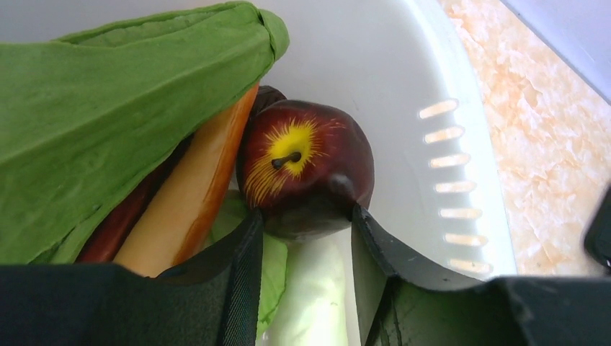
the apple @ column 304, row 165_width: 6.4 cm.
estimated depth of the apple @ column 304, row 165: 13.2 cm.
